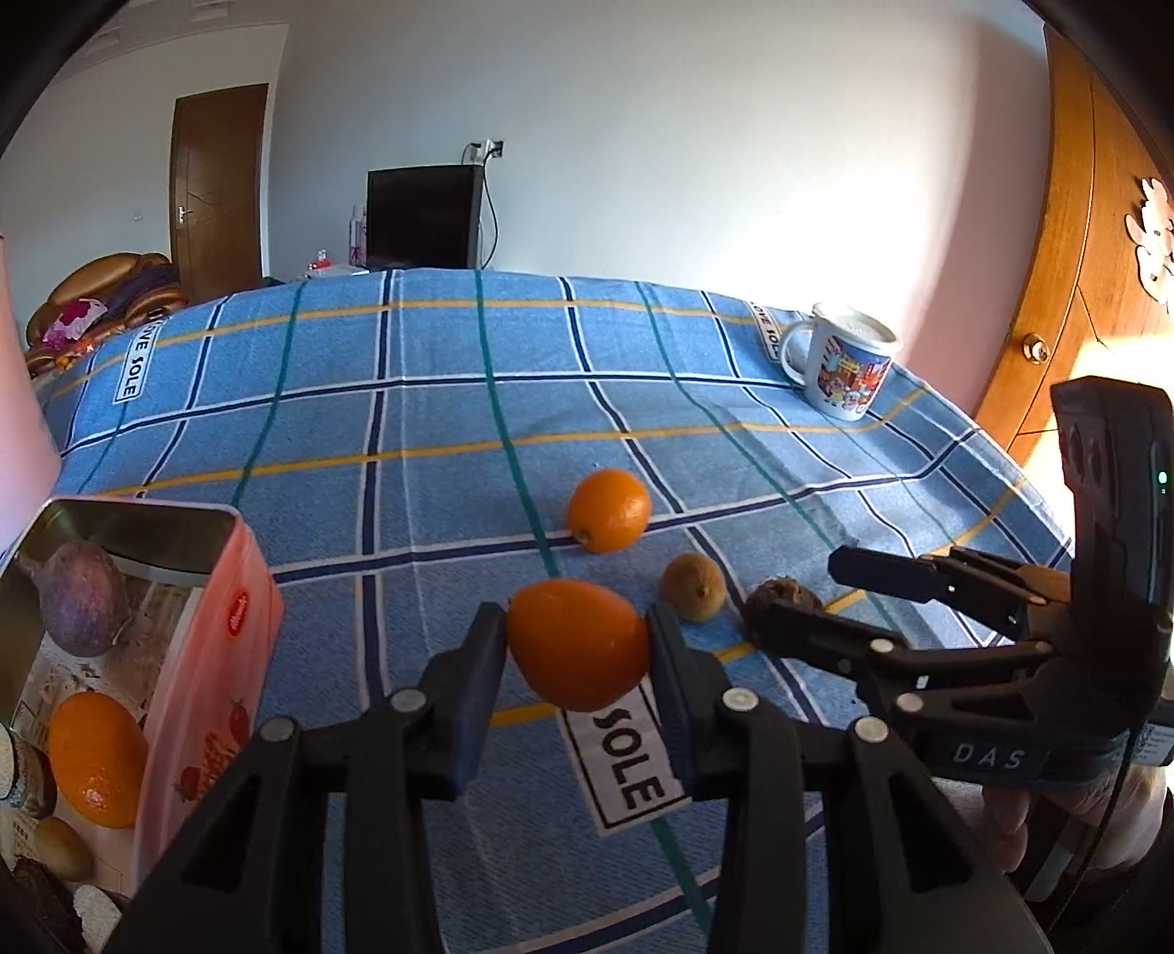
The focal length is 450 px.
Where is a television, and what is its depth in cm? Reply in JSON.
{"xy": [425, 210], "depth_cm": 137.0}
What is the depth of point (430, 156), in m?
1.442
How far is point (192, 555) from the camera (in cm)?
13.8
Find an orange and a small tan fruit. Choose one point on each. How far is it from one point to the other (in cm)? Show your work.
Orange: pixel (577, 637), depth: about 10.5 cm
Small tan fruit: pixel (690, 584), depth: about 17.1 cm
Gap in the image plane: about 4.5 cm
Depth gap = 17.1 - 10.5 = 6.6 cm
Distance = sqrt(gap in the image plane^2 + depth gap^2) = sqrt(4.5^2 + 6.6^2) = 8.0 cm
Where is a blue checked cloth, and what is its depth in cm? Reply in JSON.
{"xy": [401, 432], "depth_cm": 25.3}
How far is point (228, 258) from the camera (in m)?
2.638
